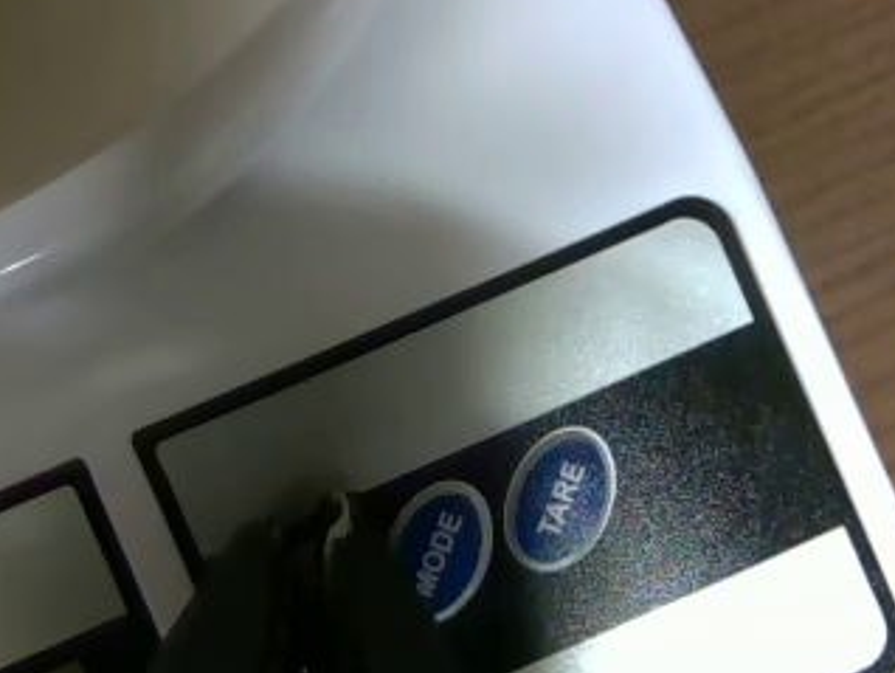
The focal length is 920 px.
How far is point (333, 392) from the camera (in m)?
0.097
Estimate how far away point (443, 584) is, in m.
0.096
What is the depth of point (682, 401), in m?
0.098
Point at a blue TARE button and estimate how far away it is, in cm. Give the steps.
Position in the image: (564, 482)
Edges: (542, 569), (577, 430)
Span in the image = sqrt((577 - 542)^2 + (569 - 430)^2) = 143 px
Actual span ≈ 1.5 cm
Distance = focal length * actual span / span in the image = 920 * 1.5 / 143 = 9.7 cm
